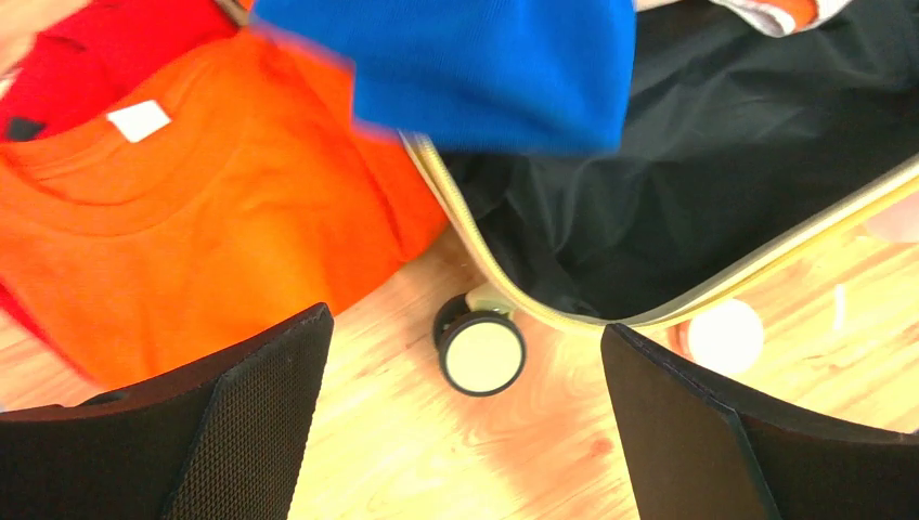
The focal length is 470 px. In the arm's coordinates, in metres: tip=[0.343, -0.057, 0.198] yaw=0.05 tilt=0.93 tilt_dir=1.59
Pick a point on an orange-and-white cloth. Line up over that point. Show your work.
Orange-and-white cloth: at (779, 21)
Going straight down, the gripper lands at: (458, 305)
Error right in the picture ≈ 0.199 m
Error up in the picture ≈ 0.184 m
Picture right, in the arm's axes = (cos(yaw), sin(yaw)) = (cos(0.05), sin(0.05)) = (0.999, 0.050)
Picture up, in the arm's axes = (-sin(yaw), cos(yaw)) = (-0.050, 0.999)
Move = error right × picture right + error up × picture up = 0.199 × (0.999, 0.050) + 0.184 × (-0.050, 0.999) = (0.190, 0.194) m
Target = tip + move = (0.343, -0.057) + (0.190, 0.194) = (0.533, 0.137) m
Distance to move = √(0.190² + 0.194²) = 0.272 m
Lined up to begin with (within 0.02 m)? 0.272 ≥ 0.02, so no
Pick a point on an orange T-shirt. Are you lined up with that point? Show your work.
Orange T-shirt: at (180, 235)
Going straight down, the gripper lands at: (458, 305)
Error right in the picture ≈ -0.181 m
Error up in the picture ≈ 0.042 m
Picture right, in the arm's axes = (cos(yaw), sin(yaw)) = (cos(0.05), sin(0.05)) = (0.999, 0.050)
Picture up, in the arm's axes = (-sin(yaw), cos(yaw)) = (-0.050, 0.999)
Move = error right × picture right + error up × picture up = -0.181 × (0.999, 0.050) + 0.042 × (-0.050, 0.999) = (-0.183, 0.033) m
Target = tip + move = (0.343, -0.057) + (-0.183, 0.033) = (0.160, -0.024) m
Distance to move = √((-0.183)² + 0.033²) = 0.186 m
Lined up (within 0.02 m)? 0.186 ≥ 0.02, so no
